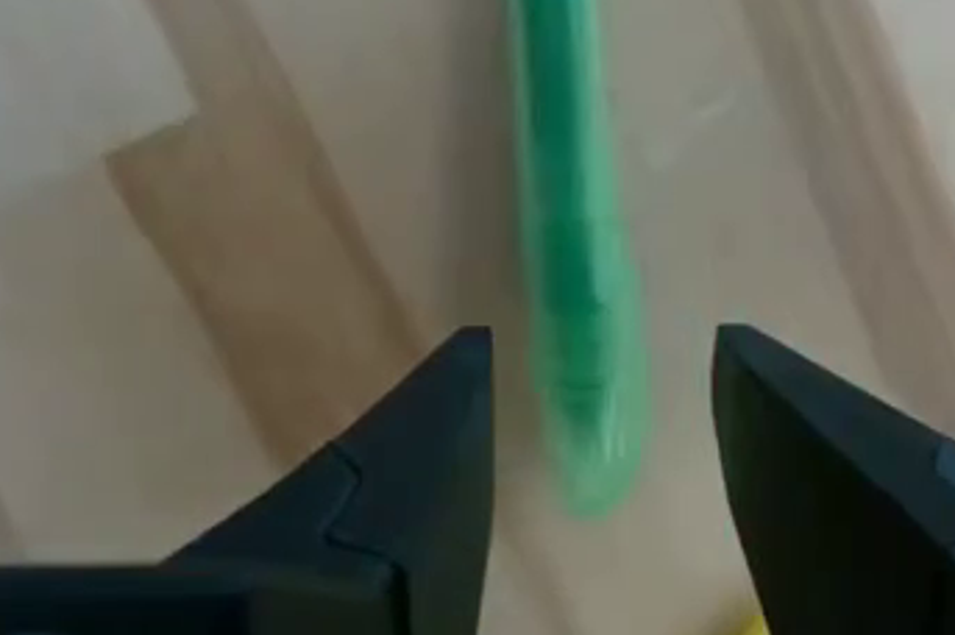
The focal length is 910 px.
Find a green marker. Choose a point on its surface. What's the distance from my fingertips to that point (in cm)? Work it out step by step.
Where the fingertips would meet: at (621, 372), depth ~ 10.9 cm
Green marker: at (591, 374), depth ~ 12.4 cm
Forward = object depth - fingertip depth = 12.4 - 10.9 = 1.5 cm
Right of the fingertips ~ -0.3 cm
Down from the fingertips ~ 0.3 cm
Distance = sqrt(forward**2 + right**2 + down**2) = sqrt(1.5**2 + (-0.3)**2 + 0.3**2) = 1.6 cm
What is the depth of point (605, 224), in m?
0.12
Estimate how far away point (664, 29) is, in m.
0.12
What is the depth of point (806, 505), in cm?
8.1
